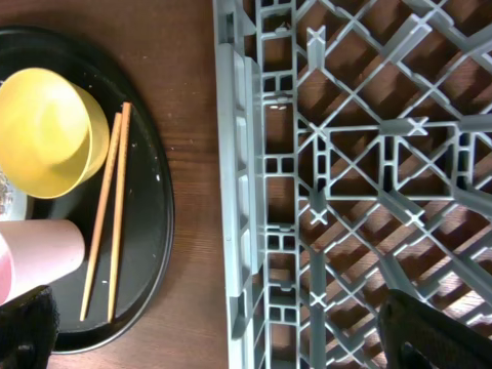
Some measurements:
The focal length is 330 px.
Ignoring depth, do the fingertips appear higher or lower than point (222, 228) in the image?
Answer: Lower.
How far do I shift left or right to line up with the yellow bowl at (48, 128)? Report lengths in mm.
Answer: 179 to the left
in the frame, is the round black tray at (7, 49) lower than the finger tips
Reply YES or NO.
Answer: NO.
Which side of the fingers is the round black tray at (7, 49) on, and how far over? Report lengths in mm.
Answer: 228 to the left
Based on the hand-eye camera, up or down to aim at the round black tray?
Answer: up
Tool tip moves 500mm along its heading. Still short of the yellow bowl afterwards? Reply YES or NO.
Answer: NO.
